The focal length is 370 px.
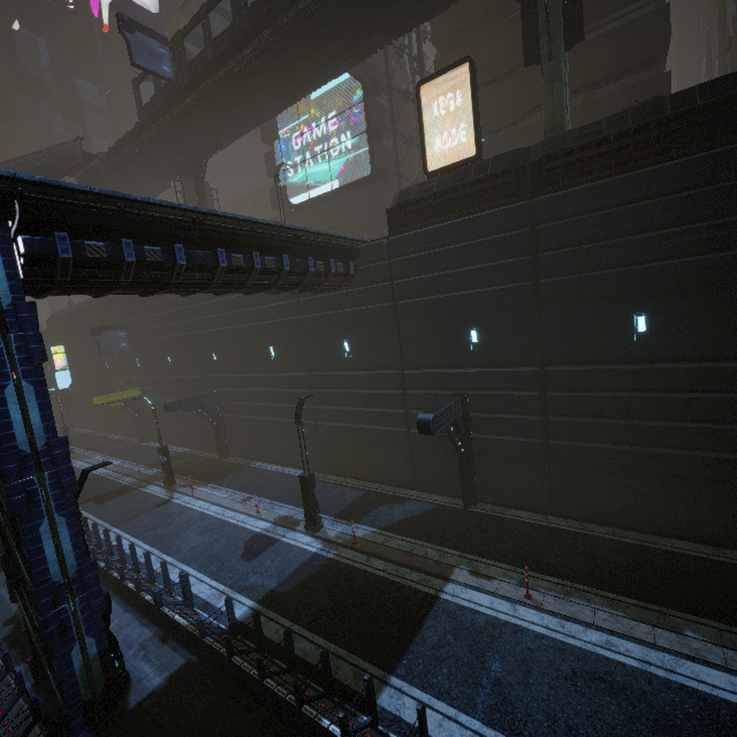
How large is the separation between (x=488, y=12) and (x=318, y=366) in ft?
77.0

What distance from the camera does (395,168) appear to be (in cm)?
2752

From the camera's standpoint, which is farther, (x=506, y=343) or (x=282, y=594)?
(x=506, y=343)

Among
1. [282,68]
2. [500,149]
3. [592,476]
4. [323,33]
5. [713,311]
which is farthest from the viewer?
[500,149]

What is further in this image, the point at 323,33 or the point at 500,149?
the point at 500,149

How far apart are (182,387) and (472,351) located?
77.1ft

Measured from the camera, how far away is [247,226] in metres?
12.6

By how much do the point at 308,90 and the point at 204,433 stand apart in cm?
2474

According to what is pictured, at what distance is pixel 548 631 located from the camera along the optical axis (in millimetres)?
9477

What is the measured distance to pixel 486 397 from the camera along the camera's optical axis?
1505 centimetres

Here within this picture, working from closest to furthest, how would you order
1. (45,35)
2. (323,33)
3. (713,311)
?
(713,311), (323,33), (45,35)

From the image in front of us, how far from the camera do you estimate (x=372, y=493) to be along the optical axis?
1820 centimetres

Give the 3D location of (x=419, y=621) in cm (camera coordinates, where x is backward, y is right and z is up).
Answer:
(-1029, 143, -706)

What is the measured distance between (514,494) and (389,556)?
19.3 feet

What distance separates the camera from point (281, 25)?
18.5 m

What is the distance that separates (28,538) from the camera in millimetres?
7715

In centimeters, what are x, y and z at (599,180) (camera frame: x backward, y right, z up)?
(-1206, 756, 616)

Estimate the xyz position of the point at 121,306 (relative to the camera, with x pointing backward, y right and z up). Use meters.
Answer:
(-33.41, -22.39, 5.59)

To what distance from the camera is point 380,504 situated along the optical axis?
55.7 feet

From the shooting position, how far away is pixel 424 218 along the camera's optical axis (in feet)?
52.3

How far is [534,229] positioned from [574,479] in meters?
9.34

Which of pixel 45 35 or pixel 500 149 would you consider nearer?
pixel 500 149

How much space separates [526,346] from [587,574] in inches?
302
